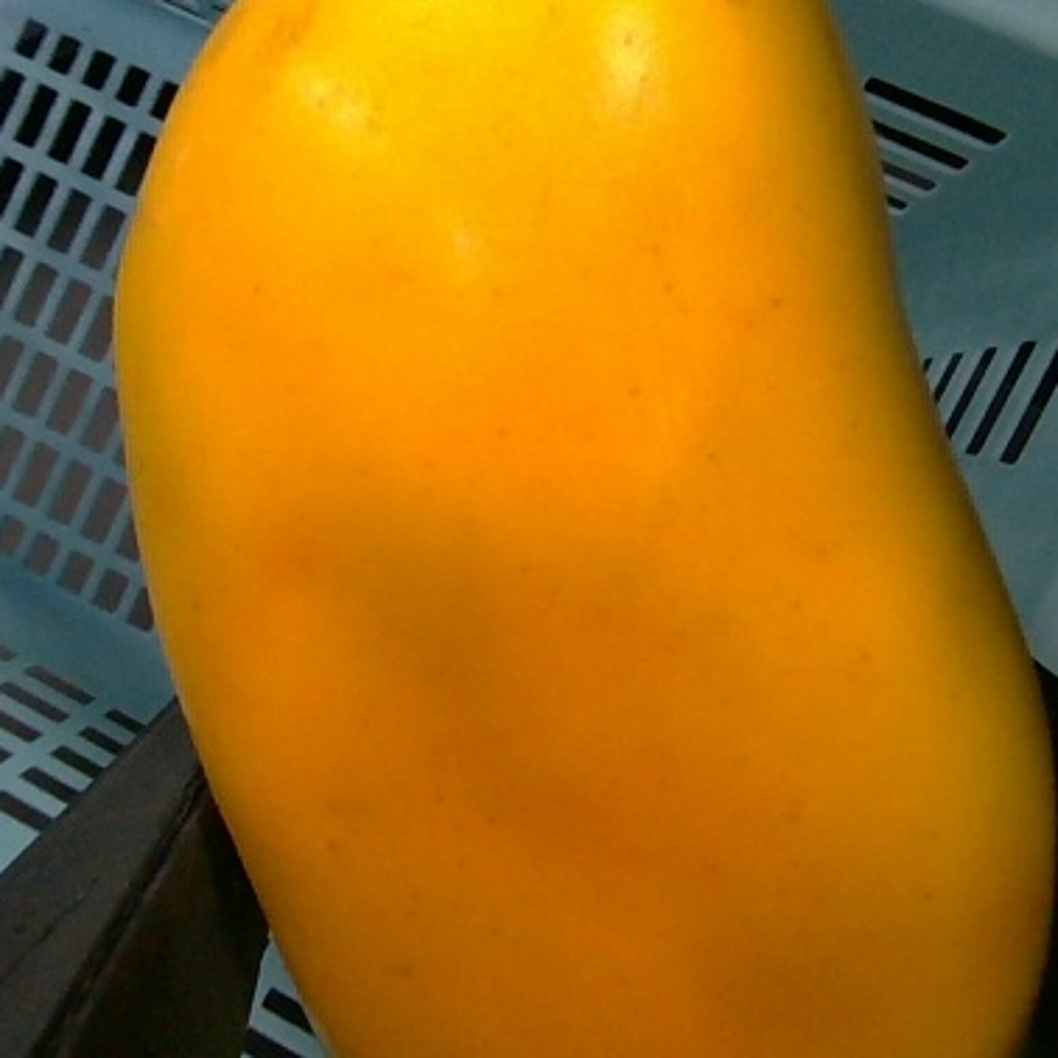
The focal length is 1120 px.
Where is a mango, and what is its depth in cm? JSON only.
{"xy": [594, 645], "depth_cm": 6.2}
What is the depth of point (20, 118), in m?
0.375
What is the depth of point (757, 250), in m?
0.062
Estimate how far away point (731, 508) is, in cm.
6.1
